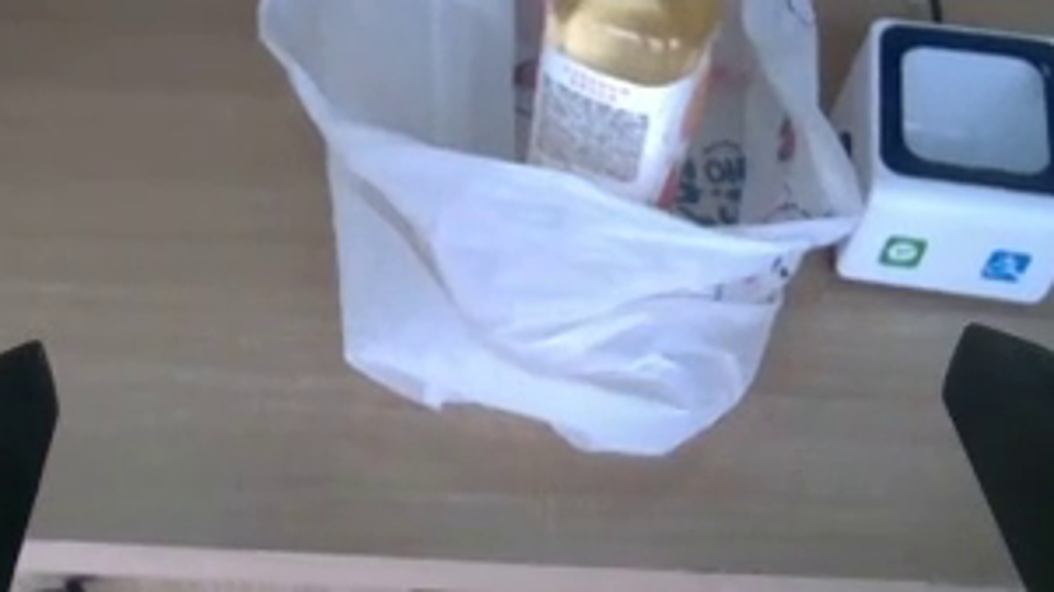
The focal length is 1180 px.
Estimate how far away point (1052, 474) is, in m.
0.109
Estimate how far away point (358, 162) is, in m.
0.473
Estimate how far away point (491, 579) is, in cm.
45.0
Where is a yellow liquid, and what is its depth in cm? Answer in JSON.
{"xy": [635, 33], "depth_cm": 41.0}
